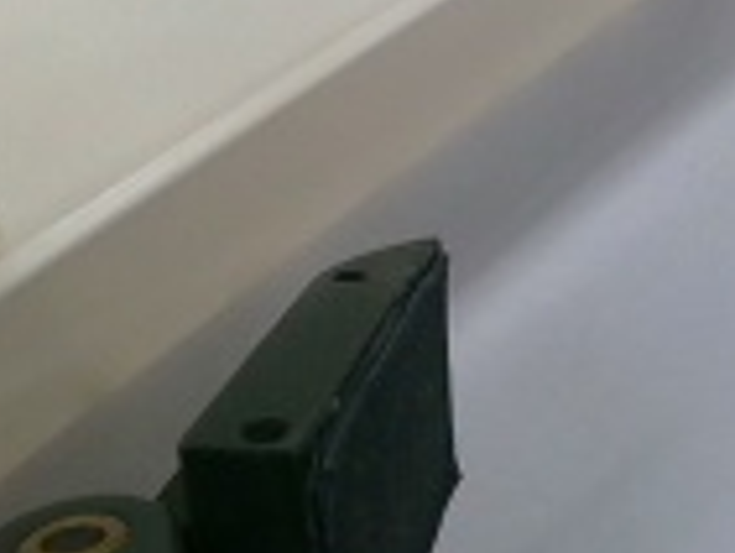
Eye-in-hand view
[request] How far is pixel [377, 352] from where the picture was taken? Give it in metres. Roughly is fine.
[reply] ~0.09m
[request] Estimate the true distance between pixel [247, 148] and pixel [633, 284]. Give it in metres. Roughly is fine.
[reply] ~0.08m
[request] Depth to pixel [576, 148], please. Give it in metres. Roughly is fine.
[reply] ~0.19m
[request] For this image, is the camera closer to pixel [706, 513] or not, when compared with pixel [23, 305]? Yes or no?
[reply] no
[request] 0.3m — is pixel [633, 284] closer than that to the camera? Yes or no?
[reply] yes
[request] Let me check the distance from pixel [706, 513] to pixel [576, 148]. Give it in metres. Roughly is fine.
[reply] ~0.07m
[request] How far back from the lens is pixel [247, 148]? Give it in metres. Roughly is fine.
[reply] ~0.13m
